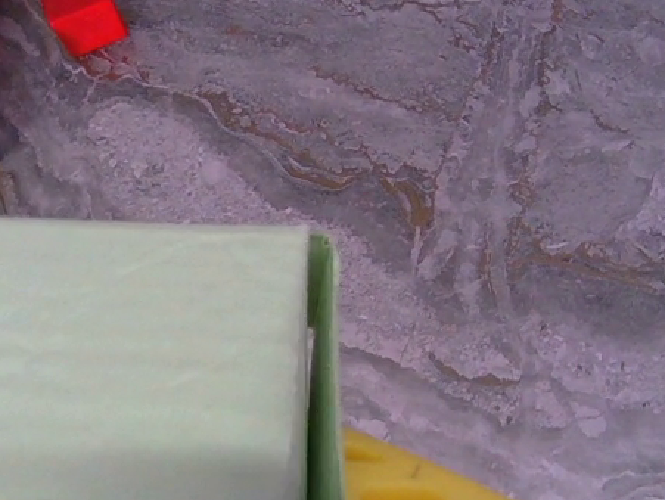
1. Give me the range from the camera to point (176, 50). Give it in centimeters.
Approximately 27.6 centimeters.
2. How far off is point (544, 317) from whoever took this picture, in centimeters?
I'd estimate 26.0 centimeters.
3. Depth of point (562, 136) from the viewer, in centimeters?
About 27.9 centimeters from the camera.
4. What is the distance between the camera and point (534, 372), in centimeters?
The depth is 25.5 centimeters.
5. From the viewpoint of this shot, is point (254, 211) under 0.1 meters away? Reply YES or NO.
NO
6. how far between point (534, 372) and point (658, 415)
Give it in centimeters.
Straight line: 5.5 centimeters.
